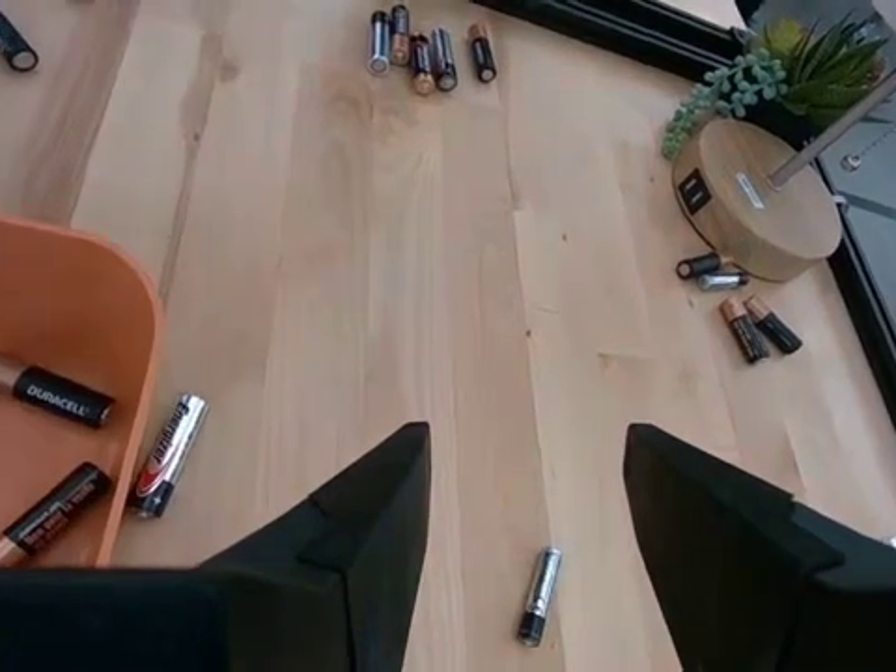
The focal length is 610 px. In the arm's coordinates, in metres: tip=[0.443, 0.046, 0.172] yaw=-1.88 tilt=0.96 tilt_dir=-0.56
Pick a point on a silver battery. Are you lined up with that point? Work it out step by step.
Silver battery: pixel (379, 36)
Where the gripper would land if lowered vertically: (357, 596)
Gap right in the picture ≈ -0.025 m, after correcting for the viewing angle (in raw pixels, the point is right of the landing spot)
Gap up in the picture ≈ 0.341 m
Picture right, in the arm's axes = (cos(yaw), sin(yaw)) = (cos(-1.88), sin(-1.88)) = (-0.304, -0.953)
Picture up, in the arm's axes = (-sin(yaw), cos(yaw)) = (0.953, -0.304)
Move = gap right × picture right + gap up × picture up = -0.025 × (-0.304, -0.953) + 0.341 × (0.953, -0.304) = (0.333, -0.080) m
Target = tip + move = (0.443, 0.046) + (0.333, -0.080) = (0.776, -0.034) m
Distance to move = √(0.333² + (-0.080)²) = 0.342 m
Lined up (within 0.02 m)? 0.342 ≥ 0.02, so no
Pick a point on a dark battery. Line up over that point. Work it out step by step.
Dark battery: pixel (159, 476)
Where the gripper would land if lowered vertically: (357, 596)
Gap right in the picture ≈ -0.083 m
Gap up in the picture ≈ 0.037 m
Picture right, in the arm's axes = (cos(yaw), sin(yaw)) = (cos(-1.88), sin(-1.88)) = (-0.304, -0.953)
Picture up, in the arm's axes = (-sin(yaw), cos(yaw)) = (0.953, -0.304)
Move = gap right × picture right + gap up × picture up = -0.083 × (-0.304, -0.953) + 0.037 × (0.953, -0.304) = (0.060, 0.068) m
Target = tip + move = (0.443, 0.046) + (0.060, 0.068) = (0.503, 0.114) m
Distance to move = √(0.060² + 0.068²) = 0.091 m
Lined up already (within 0.02 m)? 0.091 ≥ 0.02, so no
